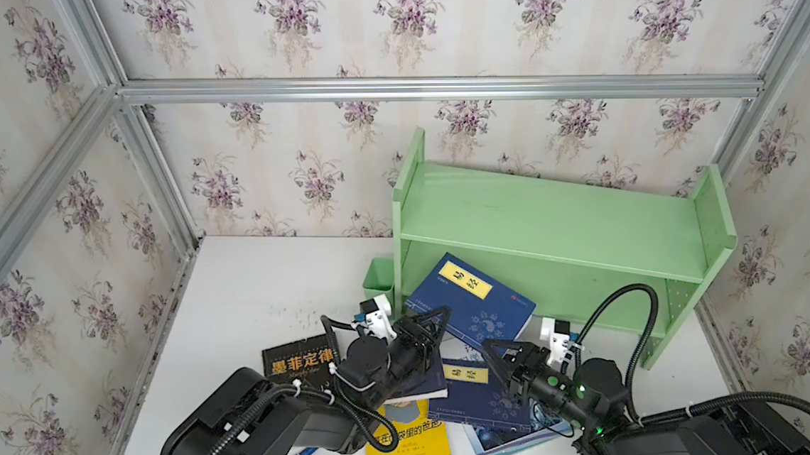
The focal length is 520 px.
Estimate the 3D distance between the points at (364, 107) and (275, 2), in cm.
24.5
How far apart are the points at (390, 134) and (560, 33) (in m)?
0.382
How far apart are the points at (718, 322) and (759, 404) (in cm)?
70.6
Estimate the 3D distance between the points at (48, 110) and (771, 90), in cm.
125.5
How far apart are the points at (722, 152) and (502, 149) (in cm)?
46.2
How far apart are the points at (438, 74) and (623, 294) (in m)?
0.552
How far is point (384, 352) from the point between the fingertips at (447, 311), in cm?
19.1
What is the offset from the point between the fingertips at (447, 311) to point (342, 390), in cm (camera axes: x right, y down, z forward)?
-15.3, 10.3, -14.8
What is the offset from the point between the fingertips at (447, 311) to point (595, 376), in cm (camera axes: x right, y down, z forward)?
19.3, 8.1, -16.7
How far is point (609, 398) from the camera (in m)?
0.682
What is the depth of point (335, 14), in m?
0.941
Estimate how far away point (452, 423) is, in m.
0.915
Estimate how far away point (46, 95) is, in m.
0.805
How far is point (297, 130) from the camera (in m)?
1.101
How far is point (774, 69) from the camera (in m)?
0.951
